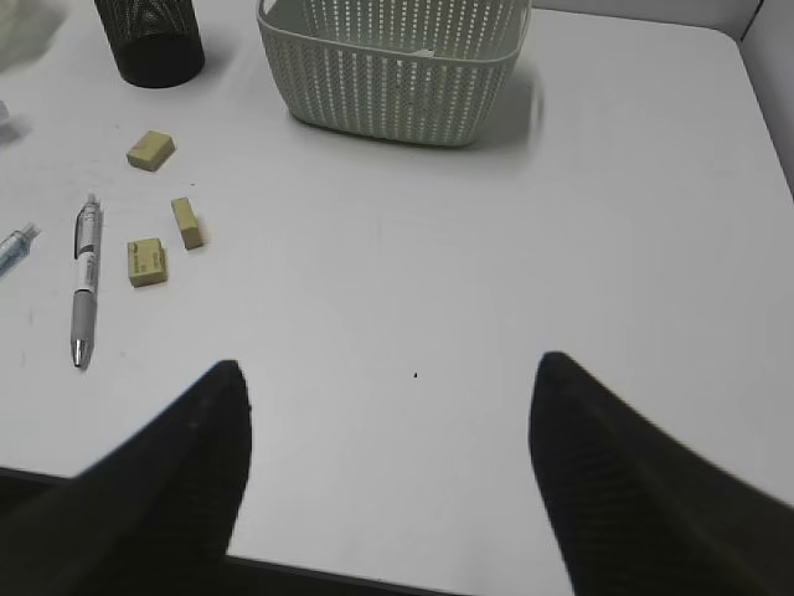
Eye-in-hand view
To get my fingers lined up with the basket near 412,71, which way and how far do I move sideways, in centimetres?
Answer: 2 right
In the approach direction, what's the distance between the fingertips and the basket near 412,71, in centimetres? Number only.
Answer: 36
